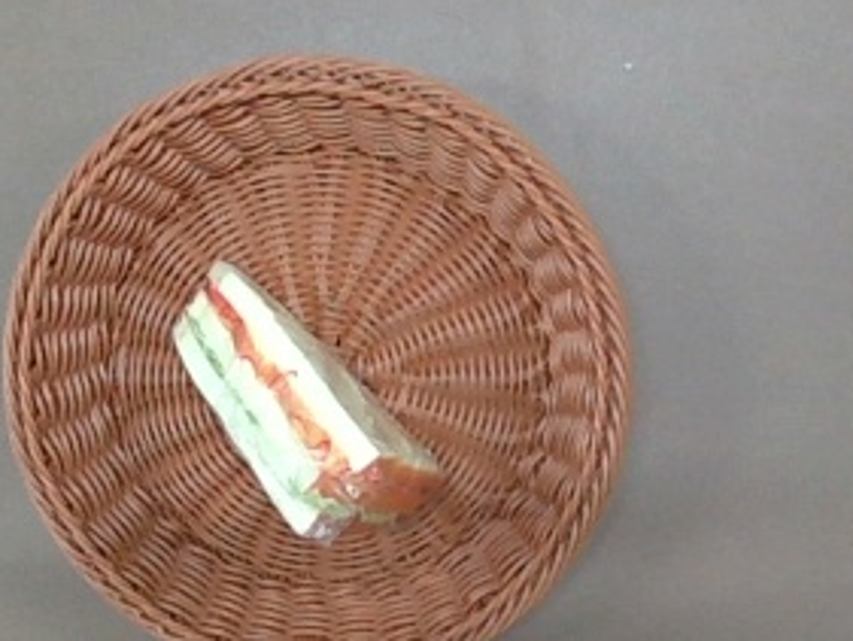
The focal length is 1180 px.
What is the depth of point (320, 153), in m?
0.570
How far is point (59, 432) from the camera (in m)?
0.569
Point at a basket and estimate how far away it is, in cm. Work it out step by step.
Position in the image: (101, 217)
Opposite edges: (73, 174), (564, 567)
Span in the image = √((564 − 73)² + (567 − 174)²) = 629 px
Physical span ≈ 29.1 cm
Distance from the camera = focal length × physical span / span in the image = 1180 × 29.1 / 629 = 54.6 cm
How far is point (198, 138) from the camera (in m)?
0.546
